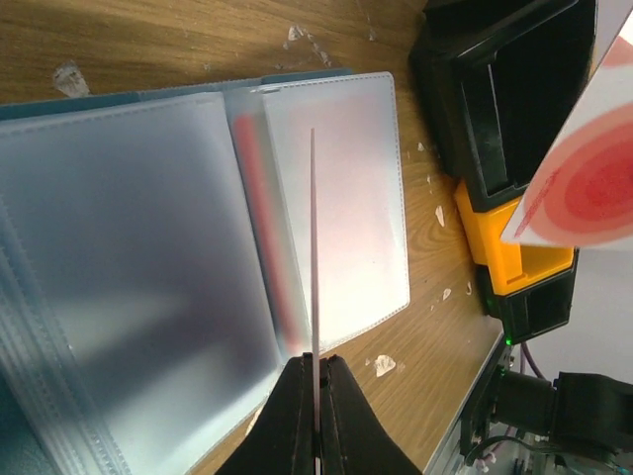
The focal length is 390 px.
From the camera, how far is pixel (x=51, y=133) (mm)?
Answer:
Its depth is about 72 mm.
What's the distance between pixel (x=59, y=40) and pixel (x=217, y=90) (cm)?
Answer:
Around 4.2 cm.
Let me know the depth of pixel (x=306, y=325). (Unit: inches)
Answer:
It's 5.5 in away.
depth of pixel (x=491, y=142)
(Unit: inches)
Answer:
8.8 in from the camera.
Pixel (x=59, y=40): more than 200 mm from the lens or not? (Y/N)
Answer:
N
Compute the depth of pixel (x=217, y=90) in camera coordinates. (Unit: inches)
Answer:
Pixel (x=217, y=90) sits about 4.6 in away.
